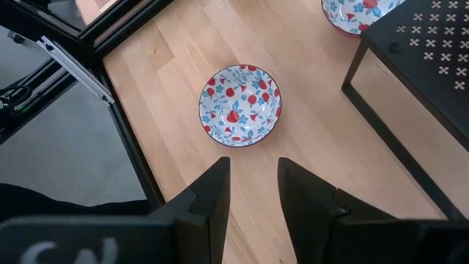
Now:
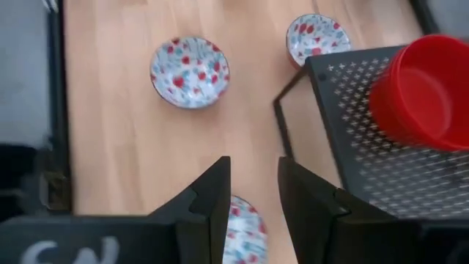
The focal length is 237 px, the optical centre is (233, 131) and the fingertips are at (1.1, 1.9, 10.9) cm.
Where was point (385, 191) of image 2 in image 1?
out of view
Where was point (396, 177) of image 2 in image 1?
out of view
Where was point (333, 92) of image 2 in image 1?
[423, 59]
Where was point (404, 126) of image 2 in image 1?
out of view
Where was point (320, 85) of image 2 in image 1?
[397, 58]
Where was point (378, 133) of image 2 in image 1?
out of view
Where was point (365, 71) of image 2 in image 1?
[463, 2]
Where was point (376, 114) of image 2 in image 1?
out of view
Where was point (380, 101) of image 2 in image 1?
out of view
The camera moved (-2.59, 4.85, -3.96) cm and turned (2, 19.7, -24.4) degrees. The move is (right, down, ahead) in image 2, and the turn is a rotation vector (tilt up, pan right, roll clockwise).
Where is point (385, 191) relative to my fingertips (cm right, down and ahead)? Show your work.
In image 1: out of view, so can't triangulate
Depth ≈ 25.8 cm
Right of the camera ≈ 16.8 cm
Down from the camera ≈ 6.5 cm
Offset = (right, down, depth) − fingertips = (16.8, 6.5, 25.8) − (1.1, 1.9, 10.9) = (15.7, 4.6, 14.9) cm
Between the fingers? no
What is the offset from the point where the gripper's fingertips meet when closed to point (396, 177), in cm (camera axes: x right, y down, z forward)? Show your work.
In image 1: out of view, so can't triangulate
Depth ≈ 26.4 cm
Right of the camera ≈ 18.5 cm
Down from the camera ≈ 5.1 cm
Offset = (right, down, depth) − fingertips = (18.5, 5.1, 26.4) − (1.1, 1.9, 10.9) = (17.4, 3.2, 15.5) cm
Between the fingers? no
